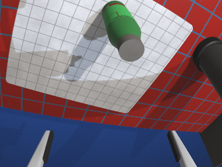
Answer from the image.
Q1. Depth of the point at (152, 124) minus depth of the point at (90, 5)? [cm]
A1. 26.5

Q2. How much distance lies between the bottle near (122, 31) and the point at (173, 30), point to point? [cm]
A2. 17.5

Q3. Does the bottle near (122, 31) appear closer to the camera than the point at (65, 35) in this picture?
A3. yes

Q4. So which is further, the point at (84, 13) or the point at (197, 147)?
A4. point at (197, 147)

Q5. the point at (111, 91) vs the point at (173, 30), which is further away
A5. point at (111, 91)

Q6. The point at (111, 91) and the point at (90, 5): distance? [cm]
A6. 20.9

